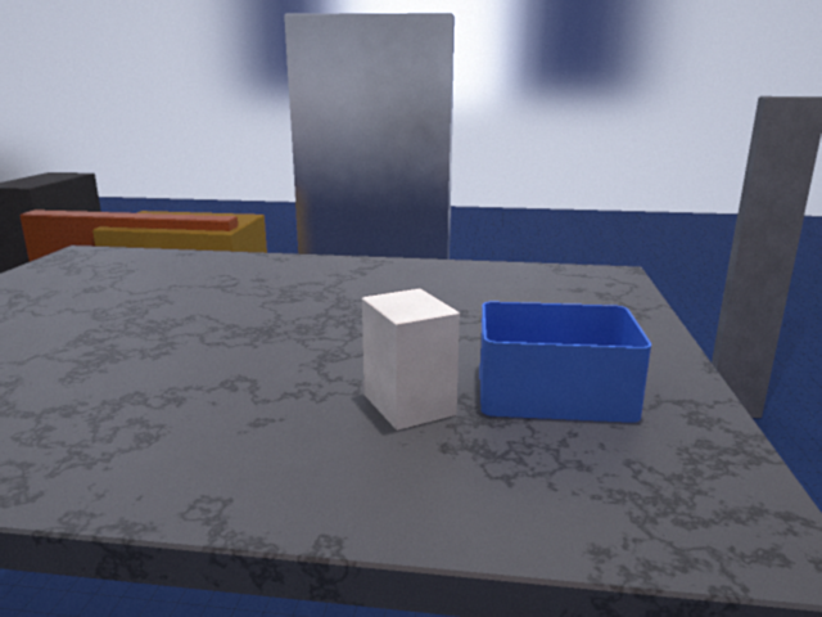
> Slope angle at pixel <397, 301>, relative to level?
0°.
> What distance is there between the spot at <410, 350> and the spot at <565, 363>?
4.4 inches.
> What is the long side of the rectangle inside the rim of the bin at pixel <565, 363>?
4.5 inches.
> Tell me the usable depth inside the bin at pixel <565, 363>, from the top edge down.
2.3 inches.
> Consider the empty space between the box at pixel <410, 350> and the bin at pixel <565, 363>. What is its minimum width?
0.8 inches.
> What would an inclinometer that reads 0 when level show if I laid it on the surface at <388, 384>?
90°.
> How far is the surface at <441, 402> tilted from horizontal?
90°.
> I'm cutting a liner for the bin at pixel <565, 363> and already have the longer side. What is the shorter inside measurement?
3.4 inches.
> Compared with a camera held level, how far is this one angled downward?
20°.
